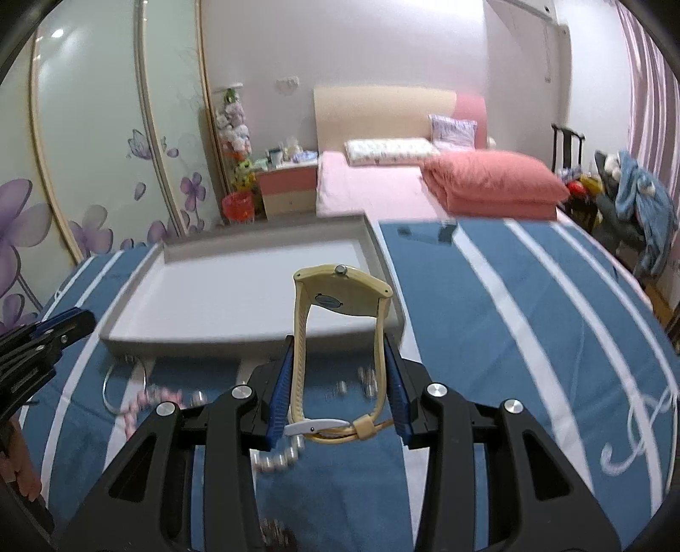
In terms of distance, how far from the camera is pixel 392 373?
90 millimetres

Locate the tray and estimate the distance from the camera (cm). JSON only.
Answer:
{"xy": [179, 251], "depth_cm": 35.6}

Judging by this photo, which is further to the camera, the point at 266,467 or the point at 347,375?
the point at 347,375

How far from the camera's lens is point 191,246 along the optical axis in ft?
1.170

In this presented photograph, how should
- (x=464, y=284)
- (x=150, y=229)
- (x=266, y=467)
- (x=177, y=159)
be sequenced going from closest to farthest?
(x=266, y=467), (x=464, y=284), (x=150, y=229), (x=177, y=159)

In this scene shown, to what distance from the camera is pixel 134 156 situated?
3.115ft

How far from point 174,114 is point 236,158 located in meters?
0.673

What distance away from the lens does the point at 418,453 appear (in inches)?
5.73

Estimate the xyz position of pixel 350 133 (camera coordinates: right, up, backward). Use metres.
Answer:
(0.084, 1.126, -1.857)

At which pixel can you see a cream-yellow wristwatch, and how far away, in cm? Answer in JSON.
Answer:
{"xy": [344, 293], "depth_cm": 11.8}

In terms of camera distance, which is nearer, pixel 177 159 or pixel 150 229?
pixel 150 229

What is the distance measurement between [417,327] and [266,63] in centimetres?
225.0

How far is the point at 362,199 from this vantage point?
122.9 cm

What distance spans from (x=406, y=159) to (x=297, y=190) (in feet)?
2.666

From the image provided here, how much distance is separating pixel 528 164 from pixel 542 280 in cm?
109.8

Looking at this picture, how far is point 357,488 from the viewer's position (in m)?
0.130

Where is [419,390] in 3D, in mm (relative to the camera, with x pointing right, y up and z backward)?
(26, -38, -78)

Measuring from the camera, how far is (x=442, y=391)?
74 mm

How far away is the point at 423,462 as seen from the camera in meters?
0.140
